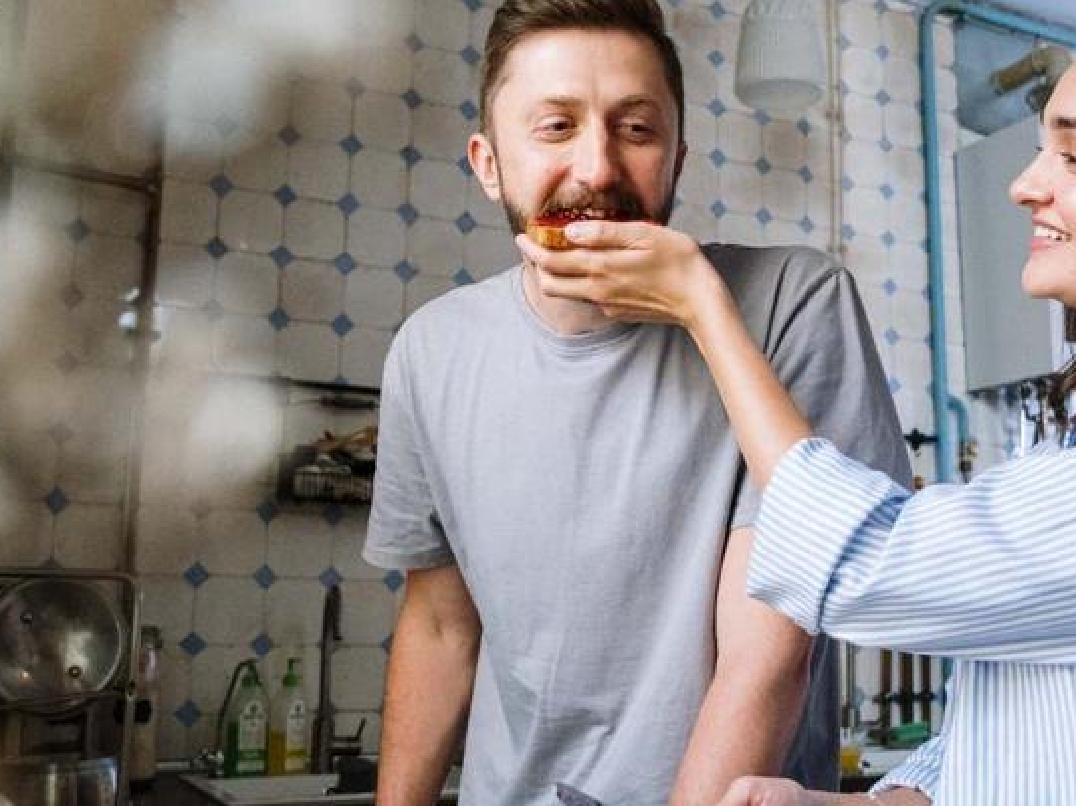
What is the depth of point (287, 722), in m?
3.19
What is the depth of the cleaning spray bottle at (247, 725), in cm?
311.7
